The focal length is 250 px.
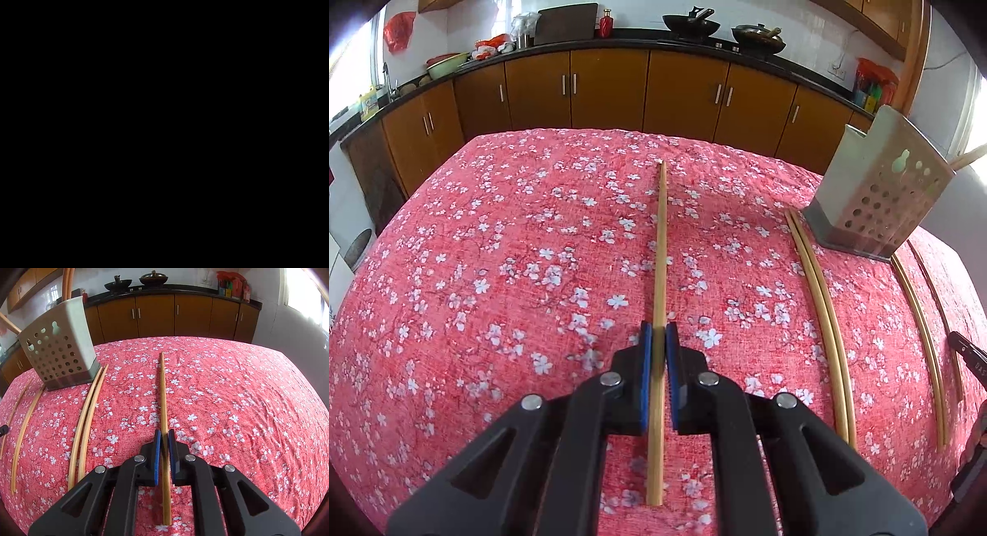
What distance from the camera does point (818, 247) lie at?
0.628ft

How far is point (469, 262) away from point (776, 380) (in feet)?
0.673

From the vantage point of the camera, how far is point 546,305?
0.130 metres

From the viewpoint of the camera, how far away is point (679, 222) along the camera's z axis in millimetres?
185

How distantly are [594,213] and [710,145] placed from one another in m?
0.193

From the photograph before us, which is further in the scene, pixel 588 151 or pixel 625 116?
pixel 625 116

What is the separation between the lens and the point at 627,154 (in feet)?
0.805

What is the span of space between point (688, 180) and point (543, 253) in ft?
0.475

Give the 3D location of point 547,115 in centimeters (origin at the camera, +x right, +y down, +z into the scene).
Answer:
(-57.2, -79.5, 105.0)

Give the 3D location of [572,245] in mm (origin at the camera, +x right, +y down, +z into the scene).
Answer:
(-56, -16, 159)

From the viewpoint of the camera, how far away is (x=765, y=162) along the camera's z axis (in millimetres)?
282

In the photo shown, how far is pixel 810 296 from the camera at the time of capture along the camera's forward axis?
0.510 feet

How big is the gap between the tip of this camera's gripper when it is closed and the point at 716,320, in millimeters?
35

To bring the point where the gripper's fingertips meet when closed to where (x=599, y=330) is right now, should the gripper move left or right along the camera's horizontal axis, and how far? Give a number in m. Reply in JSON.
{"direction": "left", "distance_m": 0.029}

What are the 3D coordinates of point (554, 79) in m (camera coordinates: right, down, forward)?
(-0.495, -0.919, 0.896)

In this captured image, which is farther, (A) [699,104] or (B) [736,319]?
(A) [699,104]

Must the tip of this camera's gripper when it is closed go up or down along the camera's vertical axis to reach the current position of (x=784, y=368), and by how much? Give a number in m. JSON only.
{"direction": "down", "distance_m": 0.021}

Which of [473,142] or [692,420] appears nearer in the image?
[692,420]

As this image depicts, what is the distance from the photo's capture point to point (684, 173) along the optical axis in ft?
0.761

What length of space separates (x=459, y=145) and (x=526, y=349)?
1663 mm

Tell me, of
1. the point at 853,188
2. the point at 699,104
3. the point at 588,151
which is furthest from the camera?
the point at 699,104

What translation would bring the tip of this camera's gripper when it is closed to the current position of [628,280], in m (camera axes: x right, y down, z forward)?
(-0.016, -0.028, 0.017)

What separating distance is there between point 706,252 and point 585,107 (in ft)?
4.056

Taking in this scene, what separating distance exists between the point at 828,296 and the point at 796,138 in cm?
137.4

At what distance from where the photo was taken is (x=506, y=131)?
1.081 metres

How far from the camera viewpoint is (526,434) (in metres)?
0.050

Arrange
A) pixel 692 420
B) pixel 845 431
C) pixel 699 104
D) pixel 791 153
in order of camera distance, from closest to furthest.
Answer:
pixel 692 420 < pixel 845 431 < pixel 699 104 < pixel 791 153
